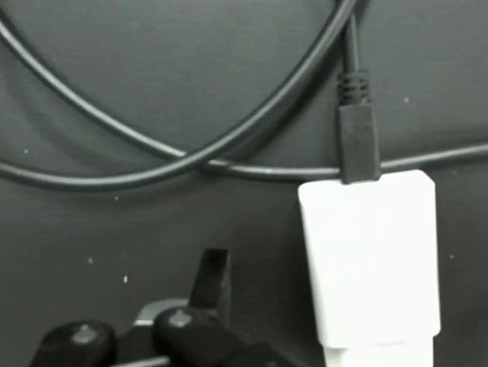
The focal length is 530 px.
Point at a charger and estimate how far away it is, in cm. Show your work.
Location: (370, 266)
Opposite edges: (312, 289), (438, 274)
Size in pixels = √((438 − 312)² + (289 − 274)²) = 127 px
True size ≈ 3.9 cm
Depth = focal length × true size / size in pixels = 530 × 3.9 / 127 = 16.3 cm
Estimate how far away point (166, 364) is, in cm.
11.0
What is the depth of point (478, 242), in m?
0.178
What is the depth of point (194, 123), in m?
0.169
